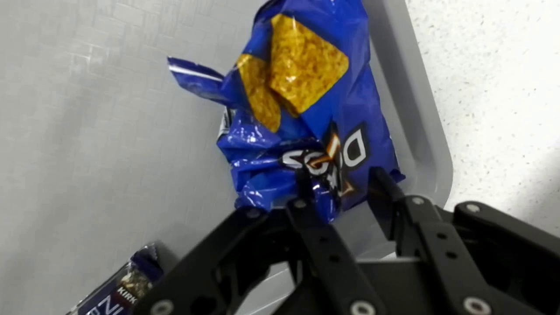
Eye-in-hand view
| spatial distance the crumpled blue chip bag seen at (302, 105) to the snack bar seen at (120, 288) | 0.186 metres. |
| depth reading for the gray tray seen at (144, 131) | 0.200 metres. |
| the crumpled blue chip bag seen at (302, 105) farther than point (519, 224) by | 0.032 metres. |
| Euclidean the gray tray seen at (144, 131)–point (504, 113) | 0.256 metres. |
